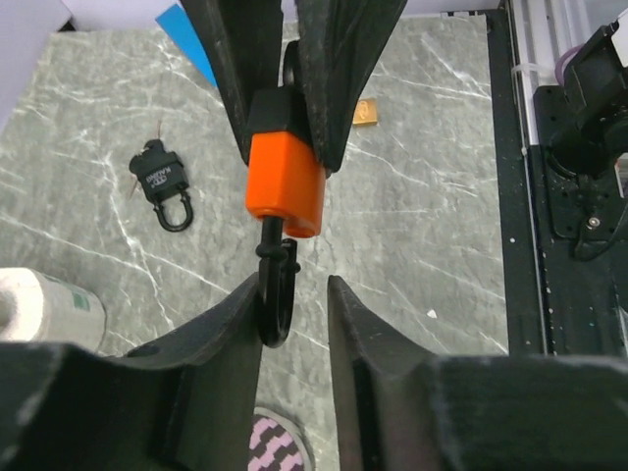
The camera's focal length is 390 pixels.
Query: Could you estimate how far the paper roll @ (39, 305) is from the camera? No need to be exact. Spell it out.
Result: Three hundred fifty-two millimetres
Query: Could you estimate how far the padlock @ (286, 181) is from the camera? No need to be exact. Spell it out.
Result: One hundred twenty millimetres
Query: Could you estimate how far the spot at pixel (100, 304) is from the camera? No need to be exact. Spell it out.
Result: Four hundred forty-one millimetres
